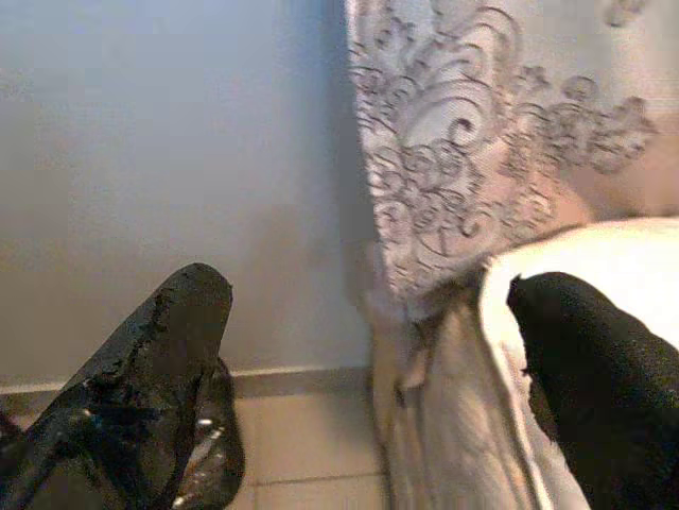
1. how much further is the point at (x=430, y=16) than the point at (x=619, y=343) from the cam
213 millimeters
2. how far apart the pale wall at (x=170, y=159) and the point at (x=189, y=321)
485 millimeters
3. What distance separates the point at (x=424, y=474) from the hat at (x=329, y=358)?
I don't see any hat in this image.
